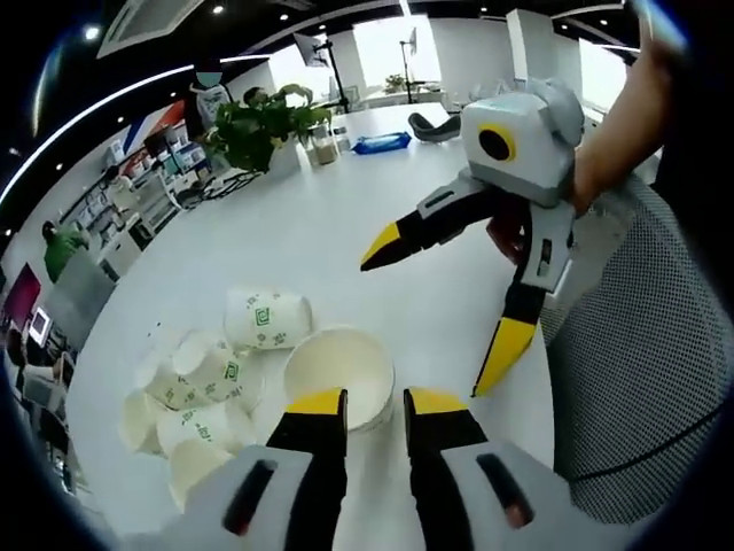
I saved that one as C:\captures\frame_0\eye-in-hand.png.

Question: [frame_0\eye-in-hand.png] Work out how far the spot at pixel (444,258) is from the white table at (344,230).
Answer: ~0.172 m

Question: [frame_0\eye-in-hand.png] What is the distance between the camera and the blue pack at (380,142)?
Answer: Looks like 0.644 m.

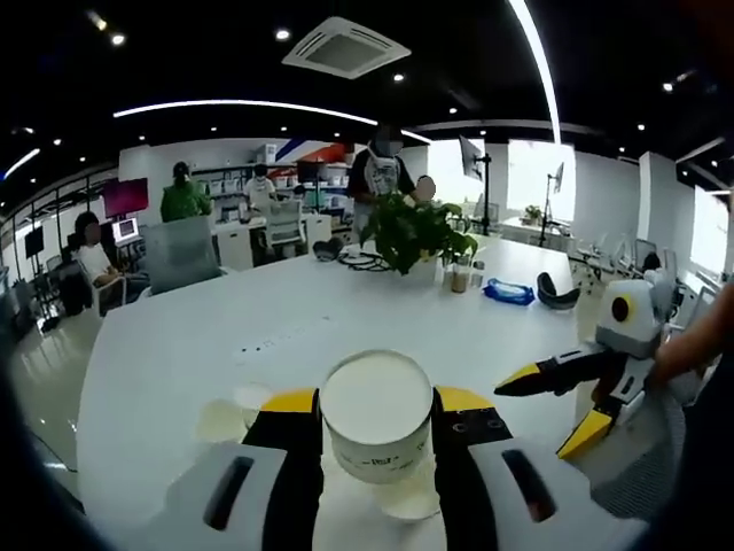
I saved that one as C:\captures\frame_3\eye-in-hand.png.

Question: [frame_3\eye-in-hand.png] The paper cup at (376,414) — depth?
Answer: The paper cup at (376,414) sits about 0.089 m away.

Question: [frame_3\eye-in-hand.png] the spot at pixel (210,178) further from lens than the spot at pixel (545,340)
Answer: Yes

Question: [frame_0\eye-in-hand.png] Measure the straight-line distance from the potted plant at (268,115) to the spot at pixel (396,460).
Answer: Around 0.739 m.

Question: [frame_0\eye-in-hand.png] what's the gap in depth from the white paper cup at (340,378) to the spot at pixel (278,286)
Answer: Around 0.174 m, I think.

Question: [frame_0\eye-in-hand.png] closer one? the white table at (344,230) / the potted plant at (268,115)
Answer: It looks like the white table is nearer.

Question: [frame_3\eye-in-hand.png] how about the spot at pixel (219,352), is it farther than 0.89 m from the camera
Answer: No

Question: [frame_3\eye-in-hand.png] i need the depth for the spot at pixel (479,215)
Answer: I'd estimate 2.063 m.

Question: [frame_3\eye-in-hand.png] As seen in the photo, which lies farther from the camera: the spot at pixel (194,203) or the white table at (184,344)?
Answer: The spot at pixel (194,203), I'd say.

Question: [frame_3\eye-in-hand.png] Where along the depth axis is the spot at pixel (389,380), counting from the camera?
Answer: About 0.100 m from the camera.

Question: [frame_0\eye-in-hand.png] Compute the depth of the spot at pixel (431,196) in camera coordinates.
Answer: Approximately 0.197 m.

